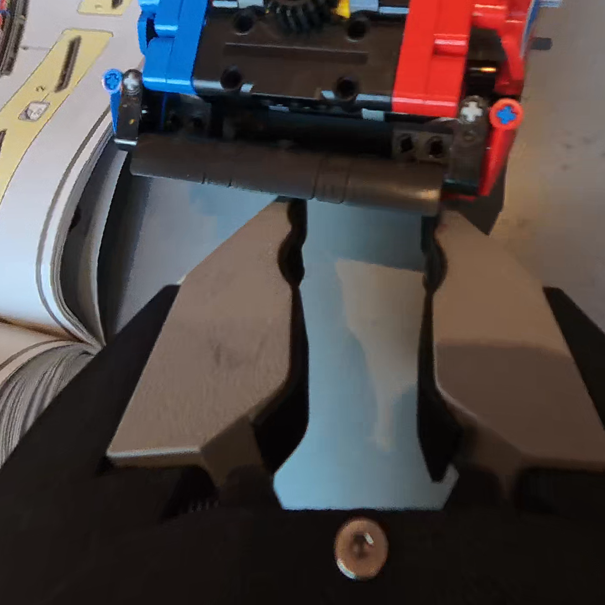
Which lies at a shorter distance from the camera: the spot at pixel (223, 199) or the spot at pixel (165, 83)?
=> The spot at pixel (165, 83).
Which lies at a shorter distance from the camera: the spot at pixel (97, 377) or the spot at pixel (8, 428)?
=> The spot at pixel (97, 377).
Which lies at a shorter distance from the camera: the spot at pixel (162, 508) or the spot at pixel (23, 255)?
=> The spot at pixel (162, 508).
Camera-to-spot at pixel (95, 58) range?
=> 18.0 cm.
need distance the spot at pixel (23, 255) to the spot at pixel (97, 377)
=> 10.3 cm.
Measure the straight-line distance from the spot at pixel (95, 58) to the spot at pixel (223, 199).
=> 7.8 cm.
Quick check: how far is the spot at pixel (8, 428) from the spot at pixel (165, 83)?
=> 11.8 cm.
